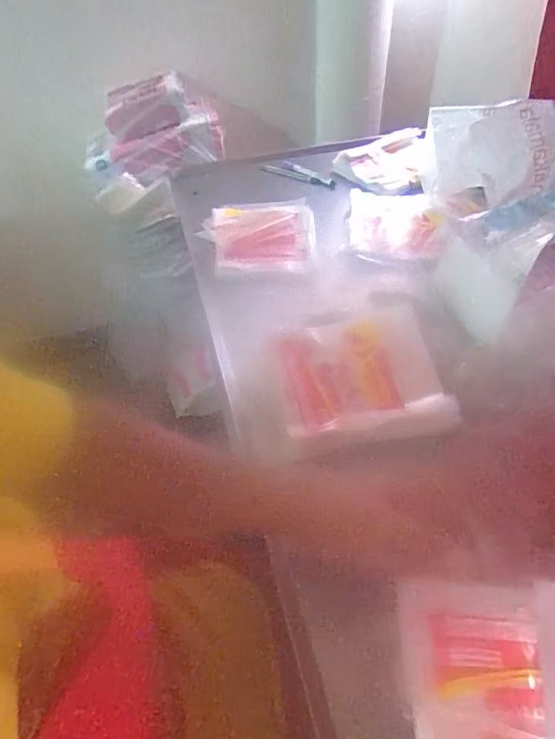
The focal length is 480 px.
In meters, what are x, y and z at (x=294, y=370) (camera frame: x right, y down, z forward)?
(0.020, 0.001, 0.551)

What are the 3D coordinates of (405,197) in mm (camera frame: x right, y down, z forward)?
(219, -296, 820)

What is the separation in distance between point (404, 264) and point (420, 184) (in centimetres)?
22.2

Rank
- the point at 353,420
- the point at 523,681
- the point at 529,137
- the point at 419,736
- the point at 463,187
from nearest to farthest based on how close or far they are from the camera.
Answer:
1. the point at 419,736
2. the point at 523,681
3. the point at 353,420
4. the point at 529,137
5. the point at 463,187

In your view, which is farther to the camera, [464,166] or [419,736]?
[464,166]

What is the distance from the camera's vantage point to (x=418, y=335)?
1.801 feet

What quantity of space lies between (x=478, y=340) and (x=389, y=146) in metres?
0.51

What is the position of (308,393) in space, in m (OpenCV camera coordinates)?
(0.034, 0.027, 0.537)

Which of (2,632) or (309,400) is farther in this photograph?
(309,400)

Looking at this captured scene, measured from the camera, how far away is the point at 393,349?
54.7cm

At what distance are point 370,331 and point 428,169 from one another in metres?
0.43

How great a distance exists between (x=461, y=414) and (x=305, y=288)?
0.33m

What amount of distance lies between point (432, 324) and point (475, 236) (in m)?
0.16

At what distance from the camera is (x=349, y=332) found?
55.8 centimetres

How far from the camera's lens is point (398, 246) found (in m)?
0.77

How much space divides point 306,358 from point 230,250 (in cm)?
25.9

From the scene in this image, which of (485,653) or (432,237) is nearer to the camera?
(485,653)

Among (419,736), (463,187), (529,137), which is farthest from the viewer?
(463,187)

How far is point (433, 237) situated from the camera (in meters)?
0.73

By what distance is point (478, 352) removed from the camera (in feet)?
1.75

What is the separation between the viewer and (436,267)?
67.6cm

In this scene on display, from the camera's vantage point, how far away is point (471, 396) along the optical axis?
0.51m

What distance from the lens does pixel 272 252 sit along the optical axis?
0.74 metres
